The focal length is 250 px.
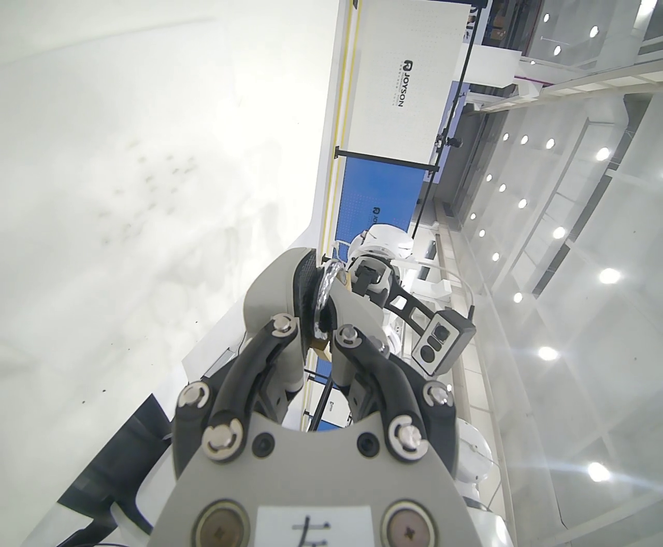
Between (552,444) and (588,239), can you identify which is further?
(588,239)

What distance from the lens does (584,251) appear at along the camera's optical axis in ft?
21.045

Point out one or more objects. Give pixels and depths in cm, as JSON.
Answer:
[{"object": "desk", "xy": [130, 154], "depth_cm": 19.4}]

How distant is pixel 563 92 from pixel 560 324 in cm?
673.0

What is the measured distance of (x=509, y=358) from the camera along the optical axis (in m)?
7.360

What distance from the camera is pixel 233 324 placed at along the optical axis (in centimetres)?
177.3

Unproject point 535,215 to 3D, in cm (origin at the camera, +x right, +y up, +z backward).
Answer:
(690.2, 189.2, -771.7)

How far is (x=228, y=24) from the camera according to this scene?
0.238 metres

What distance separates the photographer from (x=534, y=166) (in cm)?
804.1

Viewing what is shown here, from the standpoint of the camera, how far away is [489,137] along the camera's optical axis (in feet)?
31.096

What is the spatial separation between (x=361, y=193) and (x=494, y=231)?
8466 mm

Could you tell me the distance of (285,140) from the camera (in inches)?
17.14

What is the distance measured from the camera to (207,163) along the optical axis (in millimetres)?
277

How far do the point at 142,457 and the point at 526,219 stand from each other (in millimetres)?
10630

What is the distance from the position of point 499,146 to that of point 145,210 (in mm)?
12489

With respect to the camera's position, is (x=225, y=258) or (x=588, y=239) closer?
(x=225, y=258)

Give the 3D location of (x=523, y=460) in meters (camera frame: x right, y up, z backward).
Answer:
(5.386, -5.000, -6.121)

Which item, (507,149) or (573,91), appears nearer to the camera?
(573,91)
